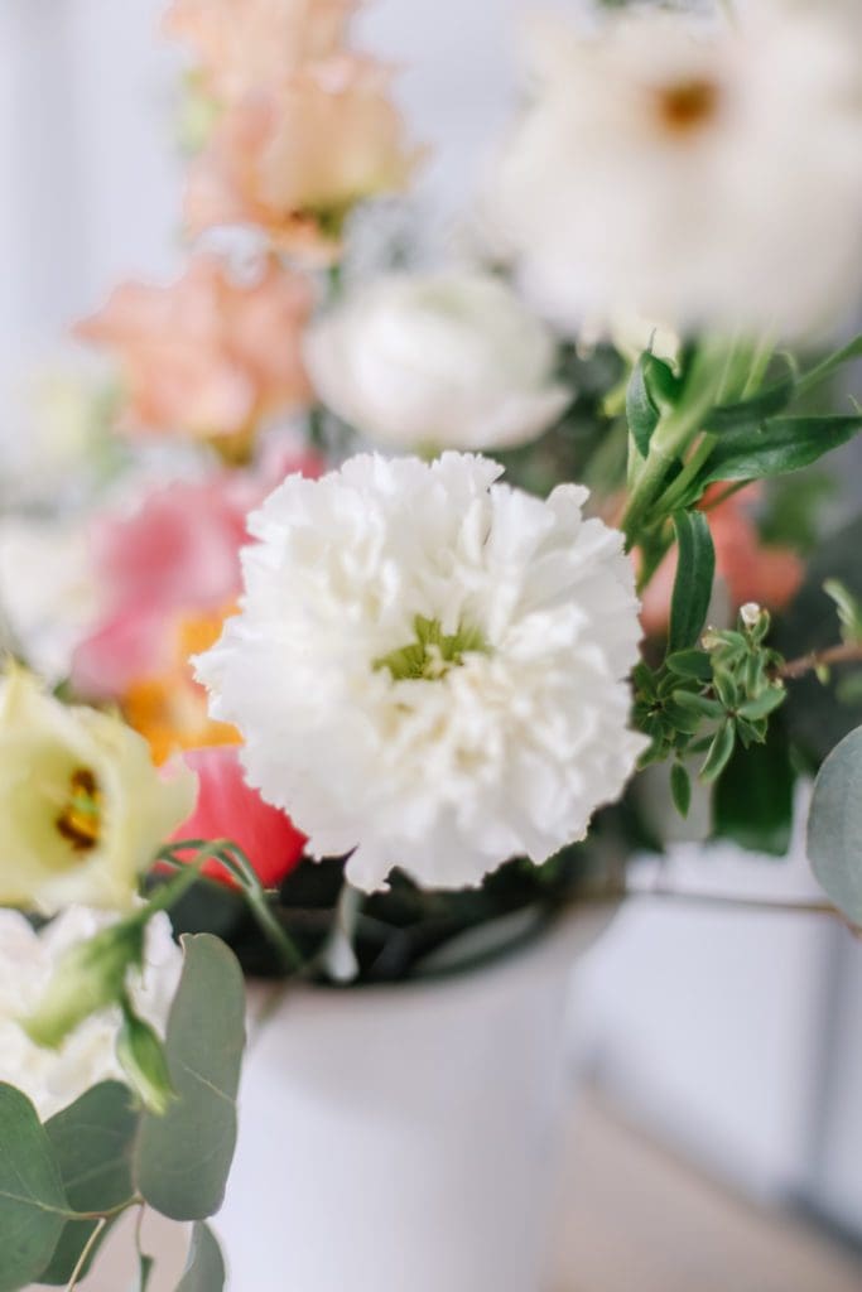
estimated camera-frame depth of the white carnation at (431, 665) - 28.6 cm.
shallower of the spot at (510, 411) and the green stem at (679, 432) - The green stem at (679, 432).
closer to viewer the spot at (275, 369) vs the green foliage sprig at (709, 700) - The green foliage sprig at (709, 700).
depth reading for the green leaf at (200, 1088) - 31.1 cm.
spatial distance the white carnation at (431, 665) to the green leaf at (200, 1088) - 8.6 cm.
